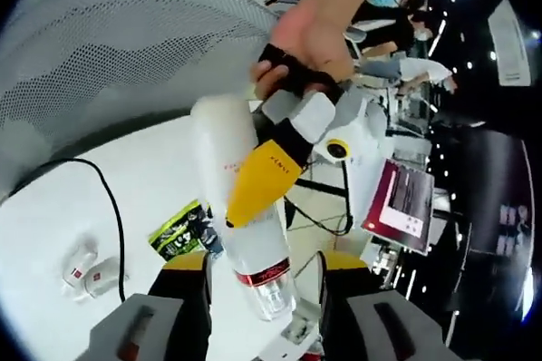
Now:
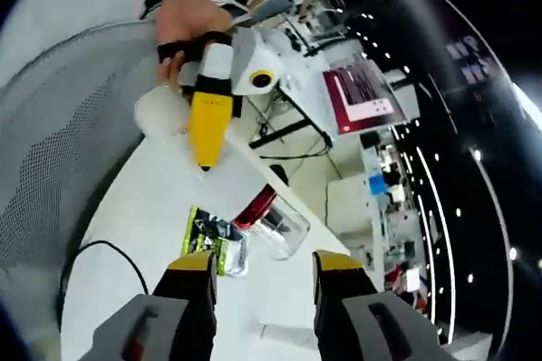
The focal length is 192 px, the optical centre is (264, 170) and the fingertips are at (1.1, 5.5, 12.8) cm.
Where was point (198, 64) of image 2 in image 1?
[294, 106]
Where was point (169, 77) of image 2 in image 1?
[258, 81]
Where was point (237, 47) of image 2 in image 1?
[339, 110]
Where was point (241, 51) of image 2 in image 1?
[340, 114]
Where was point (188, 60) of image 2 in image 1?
[287, 87]
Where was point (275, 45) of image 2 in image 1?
[372, 127]
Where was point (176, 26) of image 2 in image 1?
[296, 38]
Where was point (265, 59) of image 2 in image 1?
[353, 134]
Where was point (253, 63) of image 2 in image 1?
[341, 131]
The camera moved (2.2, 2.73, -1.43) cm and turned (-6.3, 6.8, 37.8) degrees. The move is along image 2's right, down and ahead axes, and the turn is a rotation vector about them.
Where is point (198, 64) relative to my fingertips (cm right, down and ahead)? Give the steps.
Same point in image 1: (294, 106)
Lens distortion: too large to triangulate
Depth: about 14.4 cm
Right of the camera: about -5.8 cm
Down from the camera: about -9.3 cm
Offset = (right, down, depth) - fingertips = (-5.8, -9.3, 14.4) - (1.1, 5.5, 12.8) = (-6.9, -14.8, 1.6) cm
Would closing now pinch that exact spot? no
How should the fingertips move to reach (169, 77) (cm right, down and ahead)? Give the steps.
Same point in image 1: (258, 81)
Lens distortion: too large to triangulate
Depth: about 17.7 cm
Right of the camera: about -10.6 cm
Down from the camera: about -10.3 cm
Offset = (right, down, depth) - fingertips = (-10.6, -10.3, 17.7) - (1.1, 5.5, 12.8) = (-11.7, -15.8, 4.9) cm
Would closing now pinch that exact spot? no
